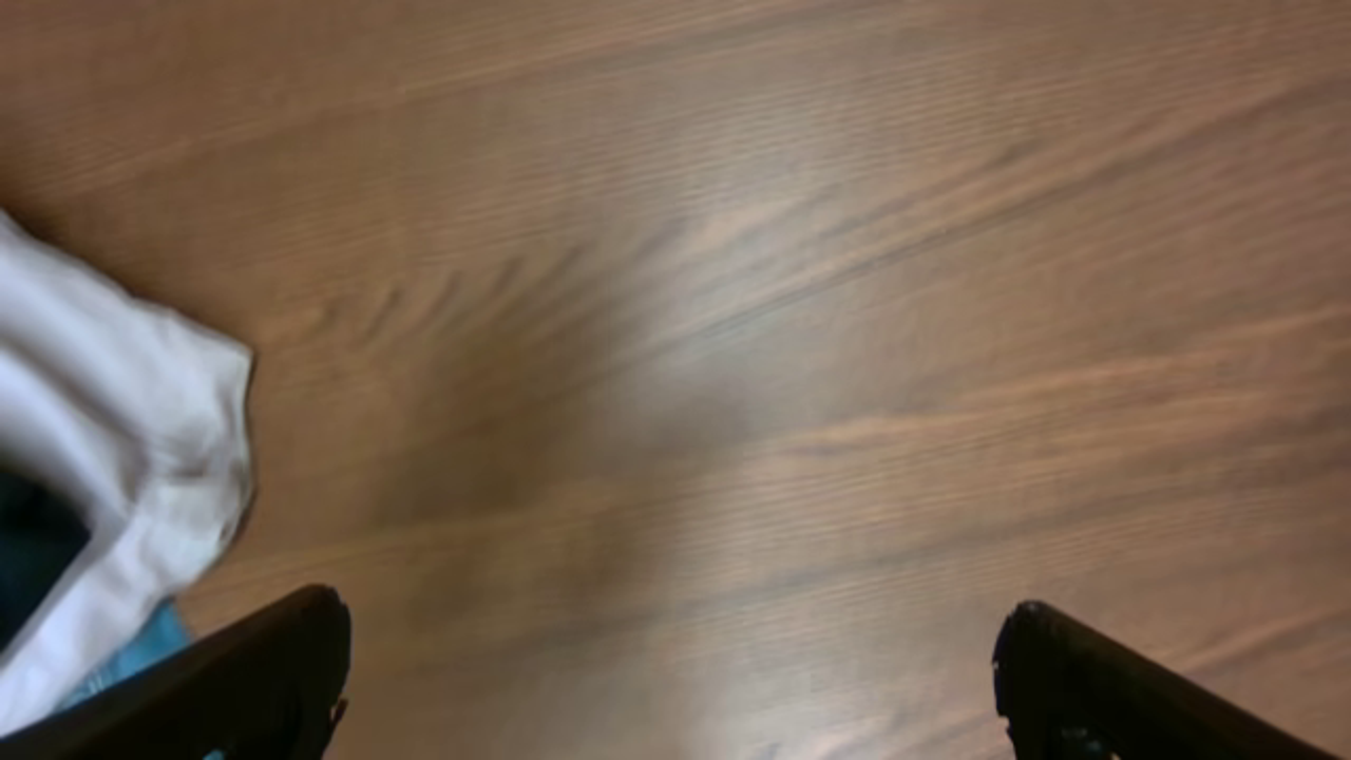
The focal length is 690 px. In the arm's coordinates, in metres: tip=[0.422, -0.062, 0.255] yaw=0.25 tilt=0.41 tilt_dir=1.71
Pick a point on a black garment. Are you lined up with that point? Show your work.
Black garment: pixel (45, 535)
Spot straight below the gripper: (650, 423)
Error right in the image: about -0.225 m
Error up in the image: about -0.035 m
Image right, in the arm's axes = (cos(yaw), sin(yaw)) = (cos(0.25), sin(0.25)) = (0.969, 0.247)
Image up, in the arm's axes = (-sin(yaw), cos(yaw)) = (-0.247, 0.969)
Move = error right * image right + error up * image up = -0.225 * (0.969, 0.247) + (-0.035) * (-0.247, 0.969) = (-0.209, -0.089) m
Target = tip + move = (0.422, -0.062) + (-0.209, -0.089) = (0.213, -0.151) m
Distance to move = sqrt((-0.209)^2 + (-0.089)^2) = 0.227 m
Lined up (within 0.02 m)? 0.227 >= 0.02, so no
